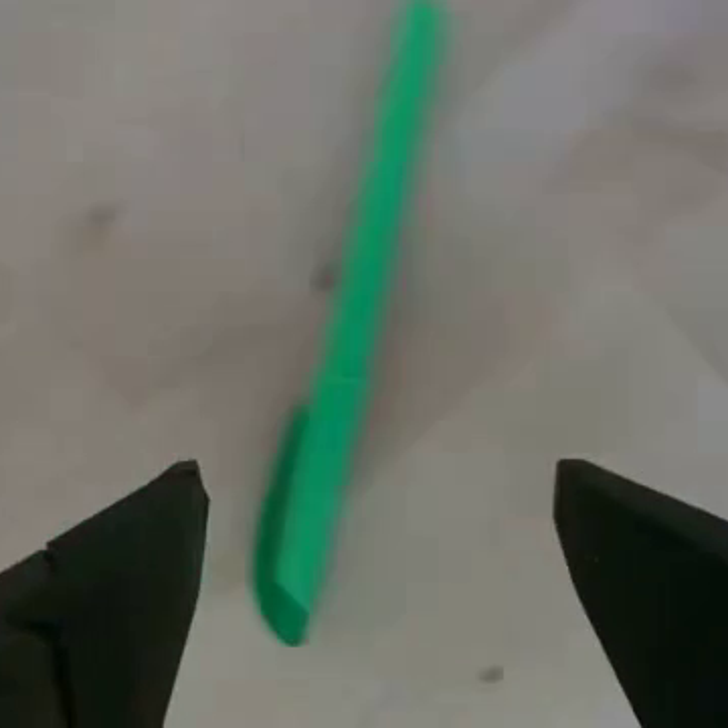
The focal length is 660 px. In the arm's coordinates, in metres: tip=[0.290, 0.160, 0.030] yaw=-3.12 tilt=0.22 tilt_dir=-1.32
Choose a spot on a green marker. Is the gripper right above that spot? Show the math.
Green marker: at (350, 367)
Spot straight below the gripper: (368, 426)
Error right in the image ~ -0.004 m
Error up in the image ~ 0.014 m
Image right, in the arm's axes = (cos(yaw), sin(yaw)) = (cos(-3.12), sin(-3.12)) = (-1.000, -0.022)
Image up, in the arm's axes = (-sin(yaw), cos(yaw)) = (0.022, -1.000)
Move = error right * image right + error up * image up = -0.004 * (-1.000, -0.022) + 0.014 * (0.022, -1.000) = (0.004, -0.014) m
New position = tip + move = (0.290, 0.160) + (0.004, -0.014) = (0.294, 0.146) m
Length of the move = sqrt(0.004**2 + (-0.014)**2) = 0.015 m
Lined up (within 0.02 m)? 0.015 < 0.02, so yes
